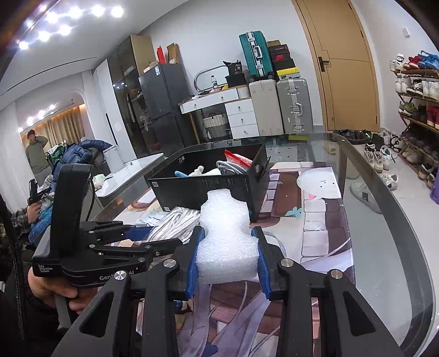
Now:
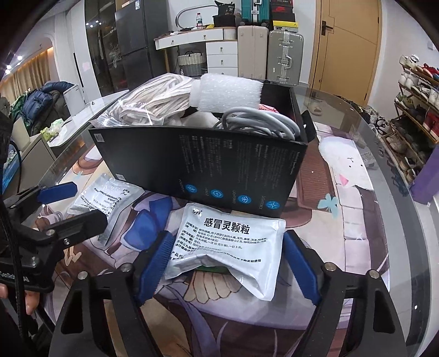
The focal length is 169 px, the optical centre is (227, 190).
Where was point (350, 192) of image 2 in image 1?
[315, 203]
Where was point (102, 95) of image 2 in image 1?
[137, 156]
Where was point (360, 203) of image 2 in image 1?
[323, 208]
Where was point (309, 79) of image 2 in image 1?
[323, 120]
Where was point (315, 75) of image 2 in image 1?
[327, 114]
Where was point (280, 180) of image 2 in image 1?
[244, 196]
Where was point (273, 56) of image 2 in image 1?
[285, 106]
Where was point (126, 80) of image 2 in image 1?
[159, 142]
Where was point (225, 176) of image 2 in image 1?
hidden
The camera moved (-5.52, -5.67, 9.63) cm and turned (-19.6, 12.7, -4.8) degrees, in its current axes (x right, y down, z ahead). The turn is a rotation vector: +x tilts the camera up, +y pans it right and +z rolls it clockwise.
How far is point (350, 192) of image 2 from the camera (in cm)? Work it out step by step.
Match in image 1: (315, 203)
Lens distortion: too large to triangulate
Depth ≈ 15.0 cm
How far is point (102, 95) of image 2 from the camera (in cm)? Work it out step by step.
Match in image 1: (137, 156)
Lens distortion: too large to triangulate
Depth ≈ 199.7 cm
